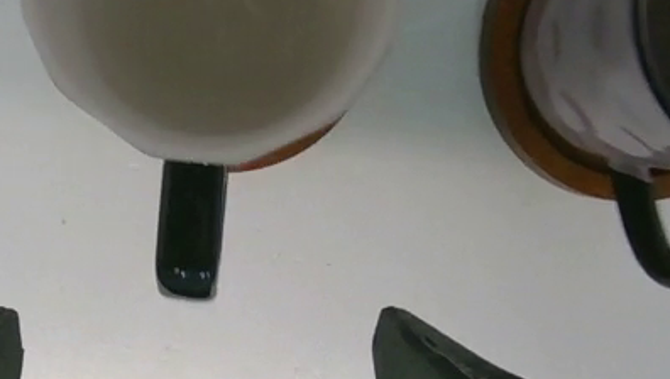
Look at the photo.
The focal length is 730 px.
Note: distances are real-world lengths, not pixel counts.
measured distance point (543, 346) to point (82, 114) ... 0.202 metres
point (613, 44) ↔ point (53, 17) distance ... 0.142 metres
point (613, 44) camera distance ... 0.207 metres
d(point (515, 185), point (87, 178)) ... 0.165 metres
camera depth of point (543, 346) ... 0.301 metres
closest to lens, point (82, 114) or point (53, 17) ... point (53, 17)
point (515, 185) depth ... 0.296 metres
